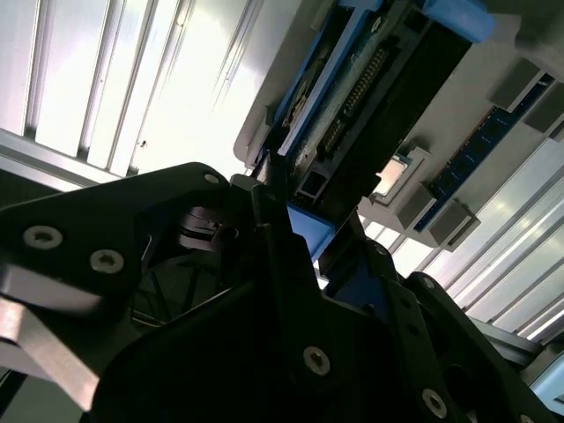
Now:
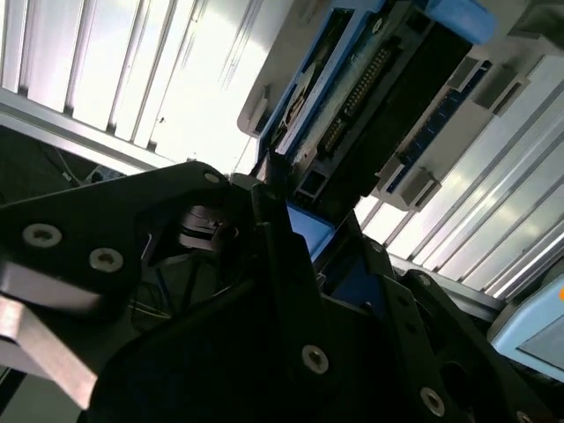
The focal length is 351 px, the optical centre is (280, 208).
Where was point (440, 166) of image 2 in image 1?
[477, 197]
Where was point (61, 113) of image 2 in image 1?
[20, 136]
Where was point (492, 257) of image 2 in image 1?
[529, 296]
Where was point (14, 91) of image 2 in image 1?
out of view
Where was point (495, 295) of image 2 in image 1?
[530, 337]
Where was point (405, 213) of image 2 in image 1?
[432, 249]
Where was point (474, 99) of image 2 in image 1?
[525, 119]
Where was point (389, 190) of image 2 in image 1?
[417, 228]
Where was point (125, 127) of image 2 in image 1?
[99, 152]
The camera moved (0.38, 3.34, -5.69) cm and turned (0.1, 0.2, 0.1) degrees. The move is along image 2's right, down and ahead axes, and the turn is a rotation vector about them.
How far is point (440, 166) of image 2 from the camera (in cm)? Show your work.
In image 1: (477, 197)
Lens distortion: small
Without the rotation = (477, 197) rotated by (-0.1, -0.2, -0.1) degrees = (475, 197)
Shift in x = 475 - 440 = 35 px
Pixels from centre = 475 - 280 = 195 px
Depth = (focal length * move right - pixels from centre * move ahead) / shift = (351 * 0.38 - 195 * (-5.69)) / 35 = (133.38 - (-1109.55)) / 35 = 1242.93 / 35 = 35.5 cm
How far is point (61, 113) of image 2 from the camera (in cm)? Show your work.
In image 1: (20, 136)
Lens distortion: small
Without the rotation = (20, 136) rotated by (-0.1, -0.2, -0.1) degrees = (18, 137)
Shift in x = 18 - 61 = -43 px
Pixels from centre = 18 - 280 = -262 px
Depth = (focal length * move right - pixels from centre * move ahead) / shift = (351 * 0.38 - (-262) * (-5.69)) / (-43) = (133.38 - 1490.78) / (-43) = -1357.4 / (-43) = 31.6 cm
